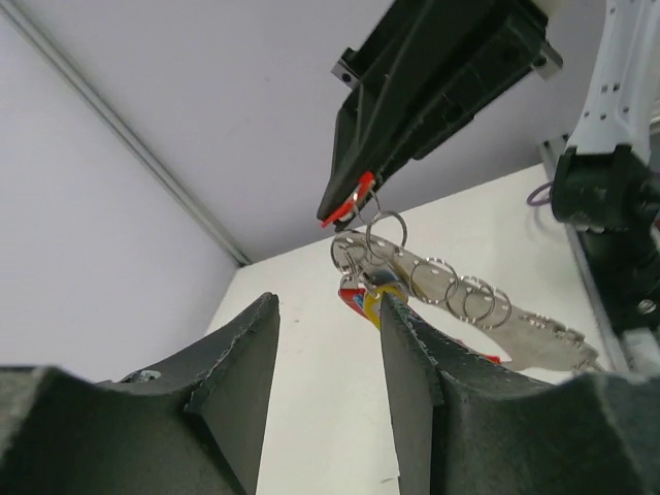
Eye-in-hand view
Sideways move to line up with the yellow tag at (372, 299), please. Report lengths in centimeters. right 2.1 centimeters
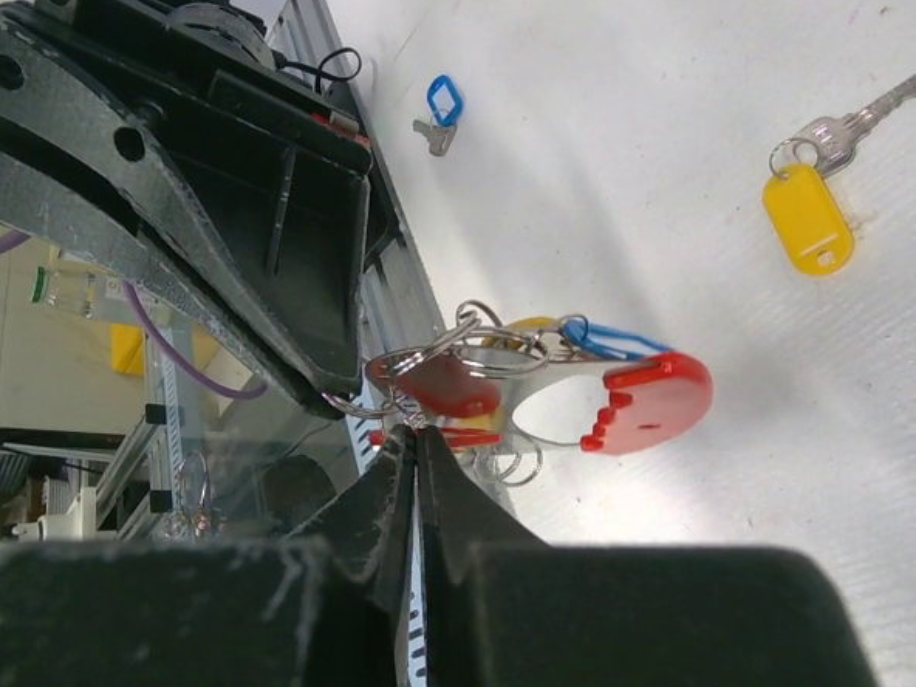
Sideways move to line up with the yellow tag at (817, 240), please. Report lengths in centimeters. right 15.2 centimeters
